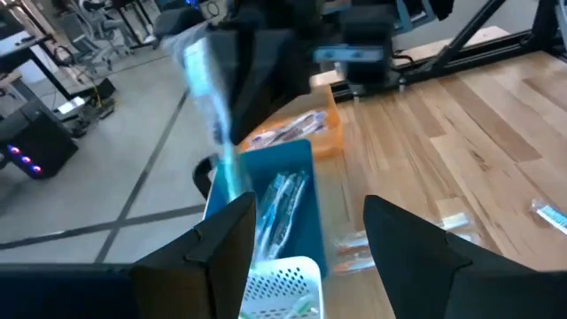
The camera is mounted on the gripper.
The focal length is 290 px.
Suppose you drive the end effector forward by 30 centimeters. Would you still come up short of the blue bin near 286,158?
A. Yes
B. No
A.
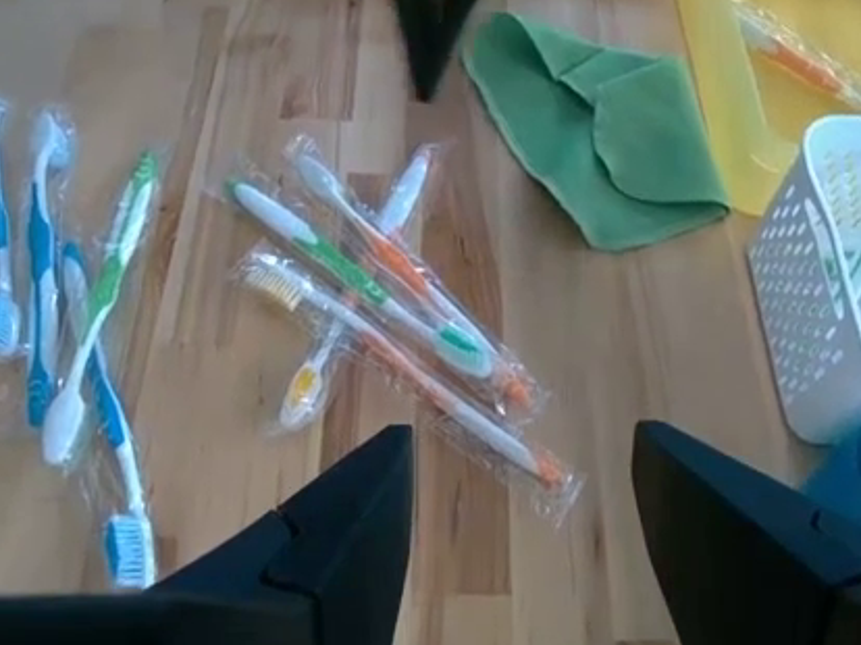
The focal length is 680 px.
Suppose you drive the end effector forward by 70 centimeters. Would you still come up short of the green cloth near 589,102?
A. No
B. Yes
A.
